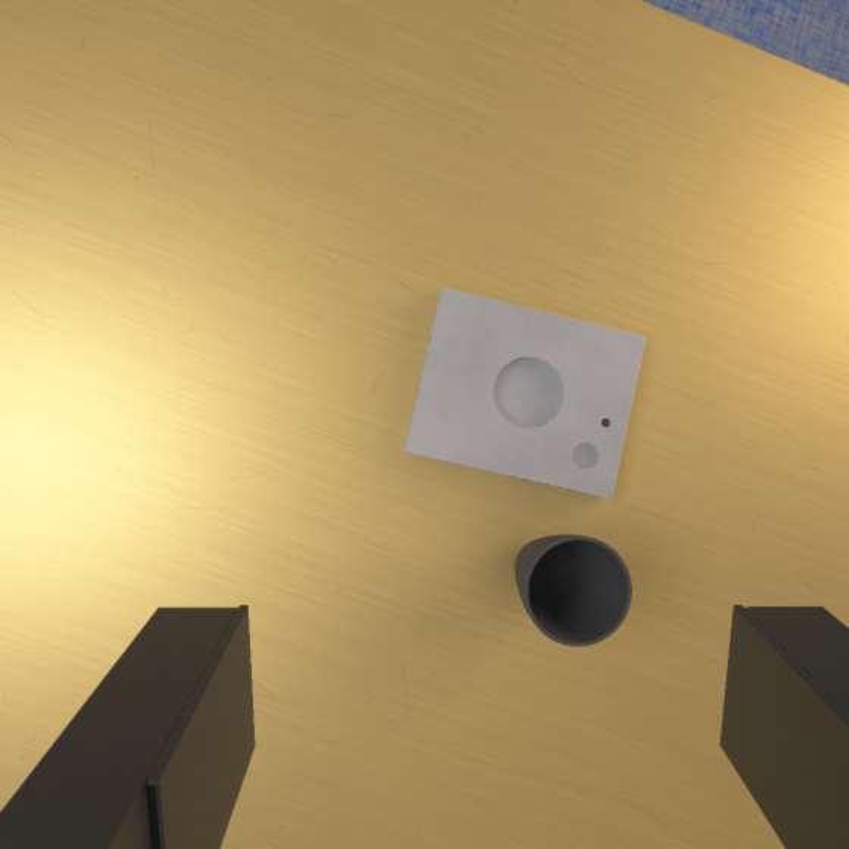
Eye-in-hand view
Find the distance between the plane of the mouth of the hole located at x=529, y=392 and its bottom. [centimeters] 0.6
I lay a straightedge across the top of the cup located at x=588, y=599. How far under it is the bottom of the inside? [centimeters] 5.4
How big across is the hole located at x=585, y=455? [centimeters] 1.3
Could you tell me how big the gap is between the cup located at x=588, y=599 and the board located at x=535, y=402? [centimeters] 2.4
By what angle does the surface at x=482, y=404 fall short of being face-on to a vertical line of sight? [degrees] 0
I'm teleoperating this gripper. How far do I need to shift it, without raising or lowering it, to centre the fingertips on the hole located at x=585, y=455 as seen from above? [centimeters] 9.4
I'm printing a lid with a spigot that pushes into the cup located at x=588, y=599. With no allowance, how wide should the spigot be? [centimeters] 4.2
